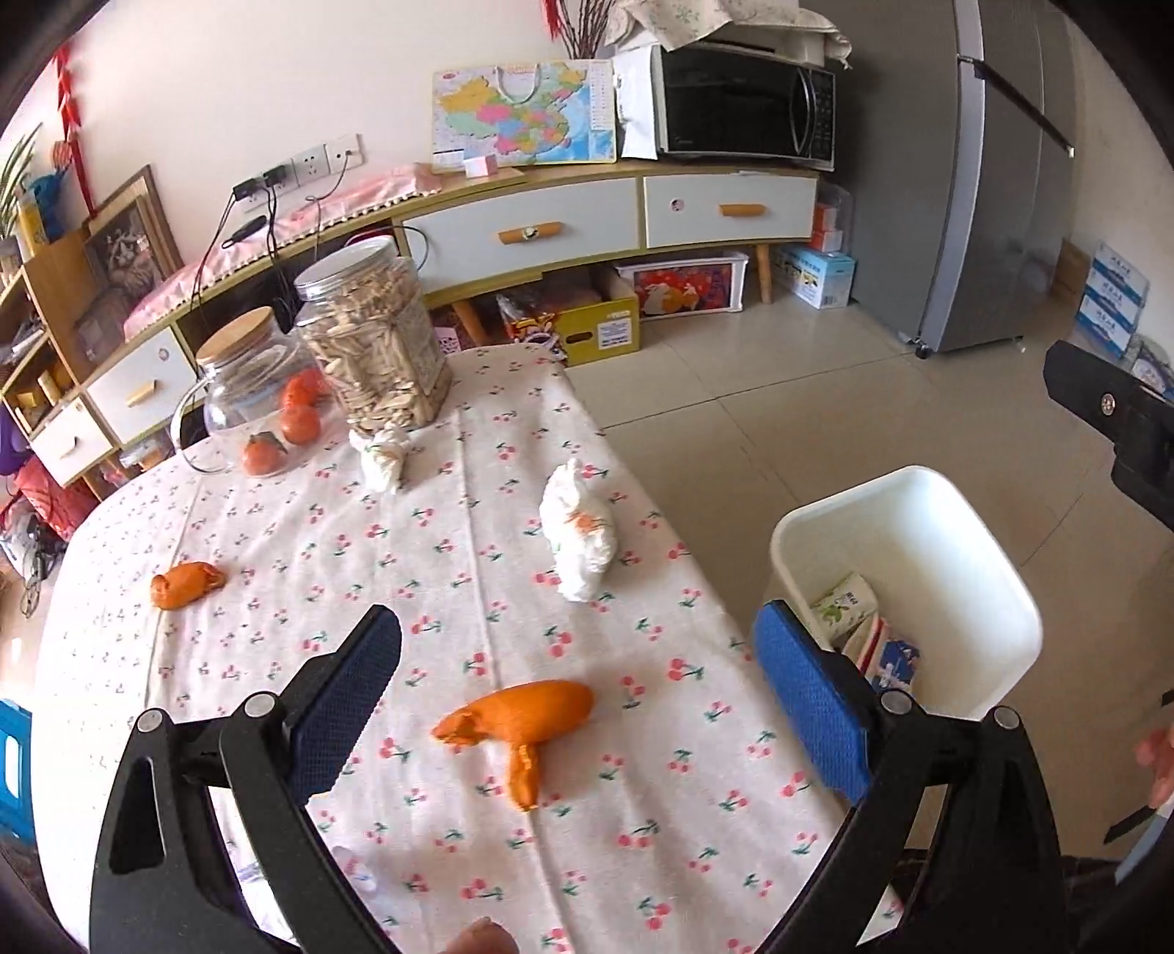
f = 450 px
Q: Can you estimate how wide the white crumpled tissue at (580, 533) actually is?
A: ~3.9 centimetres
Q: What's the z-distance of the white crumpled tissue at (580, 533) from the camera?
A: ~24.8 centimetres
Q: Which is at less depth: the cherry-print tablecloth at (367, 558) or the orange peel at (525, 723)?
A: the orange peel
